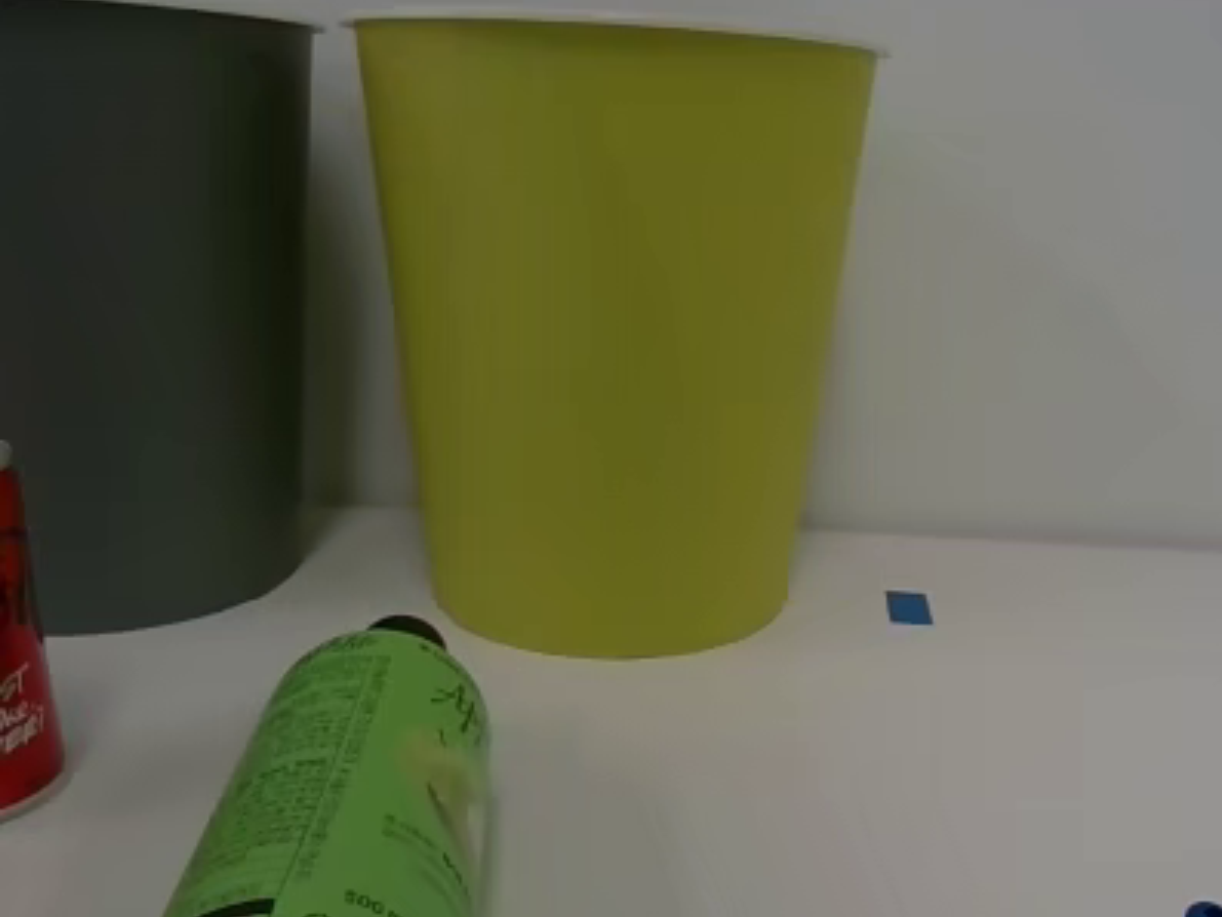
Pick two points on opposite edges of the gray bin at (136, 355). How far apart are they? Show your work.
Physical span ≈ 22.9 cm
Opposite edges: (156, 7), (156, 626)
Span in the image = 626 - 7 = 619 px
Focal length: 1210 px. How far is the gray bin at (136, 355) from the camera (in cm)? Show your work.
Depth = focal length × physical span / span in the image = 1210 × 22.9 / 619 = 44.8 cm
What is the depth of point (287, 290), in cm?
49.8
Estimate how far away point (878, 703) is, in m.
0.459
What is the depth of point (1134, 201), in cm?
58.4
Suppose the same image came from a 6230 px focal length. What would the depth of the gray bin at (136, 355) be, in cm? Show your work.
Depth = focal length × physical span / span in the image = 6230 × 22.9 / 619 = 230.5 cm
